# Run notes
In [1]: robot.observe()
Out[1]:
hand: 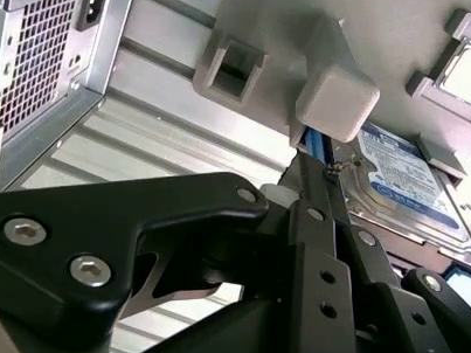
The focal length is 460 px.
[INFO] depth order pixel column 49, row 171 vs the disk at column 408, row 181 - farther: Pixel column 49, row 171
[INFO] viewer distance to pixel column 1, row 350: 7.4 cm
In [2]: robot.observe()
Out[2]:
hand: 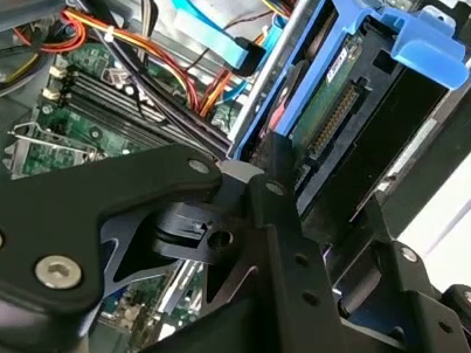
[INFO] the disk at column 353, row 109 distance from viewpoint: 13.0 cm
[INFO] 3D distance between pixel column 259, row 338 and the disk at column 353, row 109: 7.7 cm
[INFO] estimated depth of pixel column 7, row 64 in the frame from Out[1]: 18.3 cm
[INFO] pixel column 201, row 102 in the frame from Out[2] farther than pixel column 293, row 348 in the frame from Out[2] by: 26.2 cm
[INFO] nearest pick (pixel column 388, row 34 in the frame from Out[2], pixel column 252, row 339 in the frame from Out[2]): Pixel column 252, row 339 in the frame from Out[2]
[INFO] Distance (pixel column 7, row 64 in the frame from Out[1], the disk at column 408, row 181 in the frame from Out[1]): 21.2 cm
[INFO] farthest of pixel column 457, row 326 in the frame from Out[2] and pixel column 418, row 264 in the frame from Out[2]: Pixel column 418, row 264 in the frame from Out[2]
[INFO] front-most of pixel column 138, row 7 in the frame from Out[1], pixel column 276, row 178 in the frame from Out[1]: Pixel column 138, row 7 in the frame from Out[1]
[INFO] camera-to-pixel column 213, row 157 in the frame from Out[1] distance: 38.0 cm
